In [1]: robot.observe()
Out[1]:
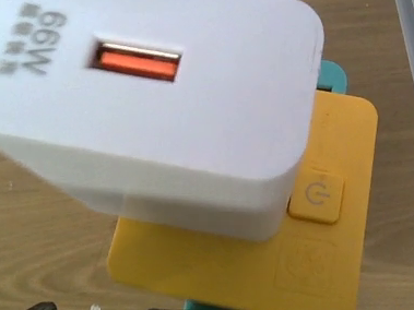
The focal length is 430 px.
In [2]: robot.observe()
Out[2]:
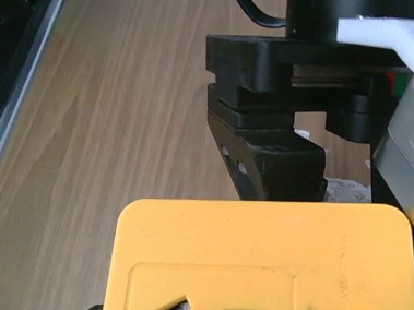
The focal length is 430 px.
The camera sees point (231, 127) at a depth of 13.6 centimetres.
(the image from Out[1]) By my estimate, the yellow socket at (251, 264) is 9.5 centimetres from the camera.
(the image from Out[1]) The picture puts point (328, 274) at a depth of 9.2 centimetres.
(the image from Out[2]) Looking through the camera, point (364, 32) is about 10.3 centimetres away.
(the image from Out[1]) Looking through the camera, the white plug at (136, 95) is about 5.8 centimetres away.
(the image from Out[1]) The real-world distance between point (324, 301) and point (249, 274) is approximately 1.8 centimetres.
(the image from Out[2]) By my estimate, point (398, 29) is 8.9 centimetres from the camera.
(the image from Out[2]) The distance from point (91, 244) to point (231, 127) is 14.2 centimetres.
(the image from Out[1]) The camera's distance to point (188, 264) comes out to 9.7 centimetres.
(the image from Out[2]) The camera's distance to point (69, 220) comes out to 25.6 centimetres.
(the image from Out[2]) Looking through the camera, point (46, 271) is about 24.2 centimetres away.
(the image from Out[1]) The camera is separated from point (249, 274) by 9.4 centimetres.
